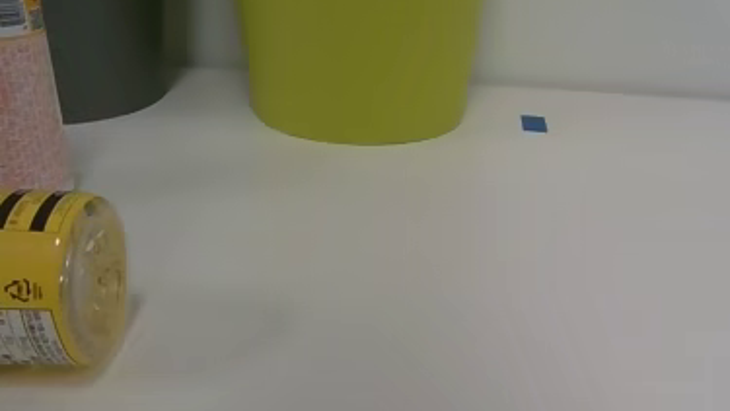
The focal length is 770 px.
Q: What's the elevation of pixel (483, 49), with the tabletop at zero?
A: Approx. 1 inch.
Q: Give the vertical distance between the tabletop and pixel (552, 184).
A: Approx. 0 inches.
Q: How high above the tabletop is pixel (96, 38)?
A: Approx. 2 inches.
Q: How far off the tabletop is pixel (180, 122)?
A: Approx. 0 inches.
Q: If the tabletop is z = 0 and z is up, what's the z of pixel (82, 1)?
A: Approx. 3 inches.
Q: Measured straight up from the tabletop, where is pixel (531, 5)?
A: Approx. 3 inches.
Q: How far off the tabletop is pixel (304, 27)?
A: Approx. 3 inches.
